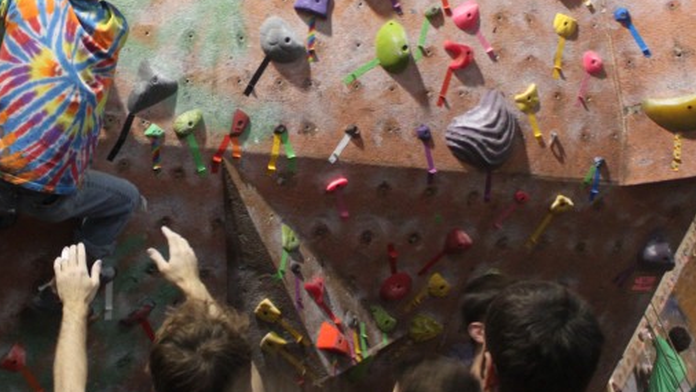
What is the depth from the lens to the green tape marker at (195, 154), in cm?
427.3
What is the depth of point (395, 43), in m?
4.465
